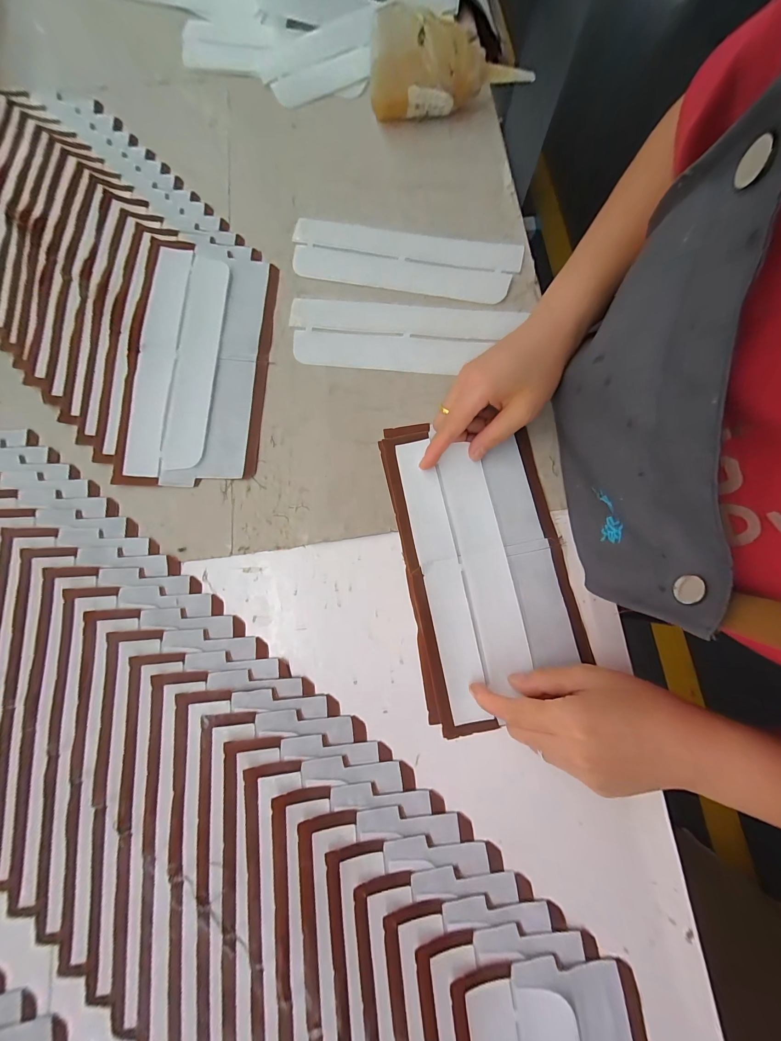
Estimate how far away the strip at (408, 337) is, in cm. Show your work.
Endpoints: (291, 305), (525, 320)
Real size ≈ 22.3 cm
Size in the image = √((525 − 291)² + (320 − 305)²) = 234 px
Focal length ≈ 340 px
Depth = focal length × real size ÷ size in the image = 340 × 22.3 ÷ 234 = 32.4 cm
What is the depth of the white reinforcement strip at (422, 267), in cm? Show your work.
Endpoints: (293, 241), (521, 270)
Real size ≈ 22.7 cm
Size in the image = √((521 − 293)² + (270 − 241)²) = 230 px
Depth = focal length × real size ÷ size in the image = 340 × 22.7 ÷ 230 = 33.6 cm
